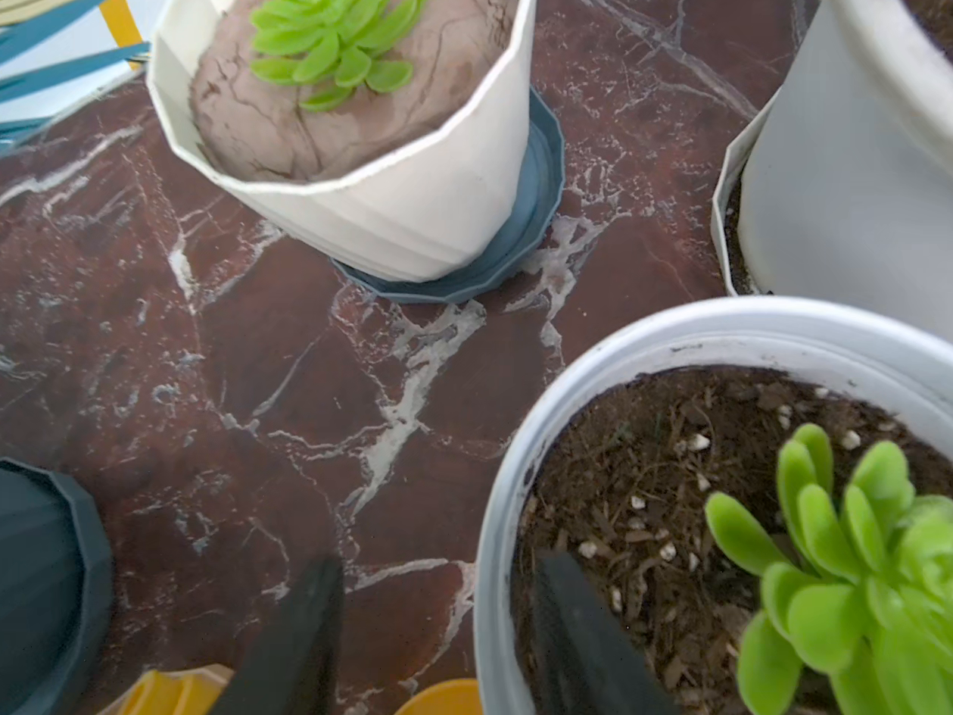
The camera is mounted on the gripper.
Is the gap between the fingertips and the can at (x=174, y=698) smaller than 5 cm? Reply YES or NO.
NO
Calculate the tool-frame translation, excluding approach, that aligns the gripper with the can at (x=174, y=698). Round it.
Left by 7 cm, then down by 7 cm
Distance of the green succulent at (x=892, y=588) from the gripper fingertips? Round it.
Around 9 cm
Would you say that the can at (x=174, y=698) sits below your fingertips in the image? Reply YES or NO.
YES
